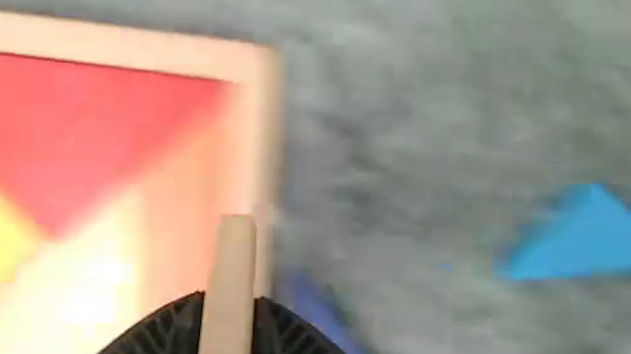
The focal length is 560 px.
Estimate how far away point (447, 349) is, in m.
0.168
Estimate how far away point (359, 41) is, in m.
0.149
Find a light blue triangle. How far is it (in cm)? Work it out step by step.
Pixel: (583, 237)
Edge pixels: (568, 188), (573, 278)
Size in the image = √((573 − 568)² + (278 − 188)²) = 90 px
Actual size ≈ 2.5 cm
Depth = focal length × actual size / size in the image = 560 × 2.5 / 90 = 15.6 cm
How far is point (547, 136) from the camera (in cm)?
15.2
